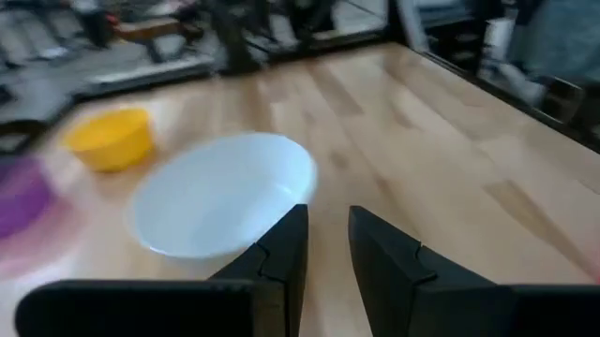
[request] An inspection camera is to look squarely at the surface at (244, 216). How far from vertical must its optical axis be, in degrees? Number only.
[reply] 4
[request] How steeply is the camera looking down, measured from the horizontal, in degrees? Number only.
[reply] 36
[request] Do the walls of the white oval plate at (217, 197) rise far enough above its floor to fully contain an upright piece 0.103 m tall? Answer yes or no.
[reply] No
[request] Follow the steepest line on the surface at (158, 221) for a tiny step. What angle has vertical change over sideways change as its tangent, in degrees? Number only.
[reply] 71
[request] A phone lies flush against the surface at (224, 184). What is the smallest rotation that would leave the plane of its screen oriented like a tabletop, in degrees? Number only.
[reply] 66
